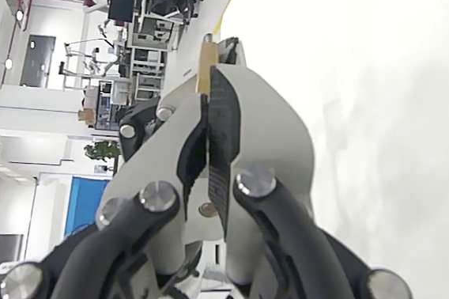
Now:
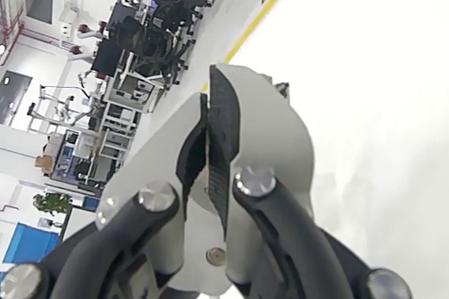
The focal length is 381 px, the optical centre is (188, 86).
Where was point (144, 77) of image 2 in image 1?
[162, 16]
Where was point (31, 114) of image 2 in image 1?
[62, 72]
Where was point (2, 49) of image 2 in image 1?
[20, 14]
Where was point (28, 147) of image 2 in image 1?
[67, 104]
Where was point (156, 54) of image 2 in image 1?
out of view
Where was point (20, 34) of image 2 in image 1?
out of view
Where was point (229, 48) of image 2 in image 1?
out of view
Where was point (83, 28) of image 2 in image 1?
out of view
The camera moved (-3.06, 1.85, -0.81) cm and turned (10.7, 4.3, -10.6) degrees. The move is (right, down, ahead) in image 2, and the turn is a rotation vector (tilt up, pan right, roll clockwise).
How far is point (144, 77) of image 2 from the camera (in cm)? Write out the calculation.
Same point in image 1: (162, 16)
Lens distortion: small
Corrected for the turn = (162, 16) rotated by (-10.7, -4.3, 10.6) degrees = (141, 81)
Parallax in y = 81 - 77 = 4 px, too small to triangulate
Depth ~ 503.3 cm
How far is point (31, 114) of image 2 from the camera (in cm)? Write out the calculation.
Same point in image 1: (62, 72)
Lens distortion: small
Corrected for the turn = (62, 72) rotated by (-10.7, -4.3, 10.6) degrees = (27, 117)
Parallax in x = 27 - 31 = -4 px, too small to triangulate
Depth ~ 587.7 cm
